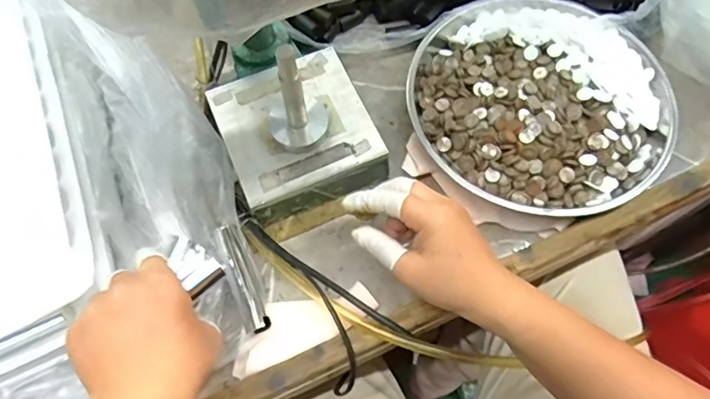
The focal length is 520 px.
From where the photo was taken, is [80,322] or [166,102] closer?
[80,322]

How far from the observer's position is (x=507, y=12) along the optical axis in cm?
49.7

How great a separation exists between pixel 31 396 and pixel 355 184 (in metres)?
0.29

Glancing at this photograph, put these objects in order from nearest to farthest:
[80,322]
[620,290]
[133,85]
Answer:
[80,322], [133,85], [620,290]

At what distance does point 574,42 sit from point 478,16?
0.09 metres

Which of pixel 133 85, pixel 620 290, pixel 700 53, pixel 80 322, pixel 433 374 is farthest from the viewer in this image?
pixel 433 374

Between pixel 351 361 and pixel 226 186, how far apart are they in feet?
0.58

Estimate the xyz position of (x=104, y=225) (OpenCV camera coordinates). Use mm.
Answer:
(-186, 19, 384)

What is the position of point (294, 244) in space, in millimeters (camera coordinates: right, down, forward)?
(-52, 39, 443)

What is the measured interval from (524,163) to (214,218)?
266 mm

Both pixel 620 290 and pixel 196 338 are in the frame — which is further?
pixel 620 290

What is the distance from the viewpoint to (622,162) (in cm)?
44.4

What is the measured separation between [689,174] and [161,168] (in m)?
0.44

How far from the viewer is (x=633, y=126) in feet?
1.49

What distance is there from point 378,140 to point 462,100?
0.09 m

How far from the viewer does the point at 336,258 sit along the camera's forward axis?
0.44 meters

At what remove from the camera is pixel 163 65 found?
0.44 metres

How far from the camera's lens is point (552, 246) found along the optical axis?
0.42m

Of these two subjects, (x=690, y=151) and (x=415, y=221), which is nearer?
(x=415, y=221)

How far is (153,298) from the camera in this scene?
1.019 ft

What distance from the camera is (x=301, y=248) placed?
0.44 metres

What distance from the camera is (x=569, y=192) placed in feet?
1.42

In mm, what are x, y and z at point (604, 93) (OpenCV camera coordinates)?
(220, -93, 455)
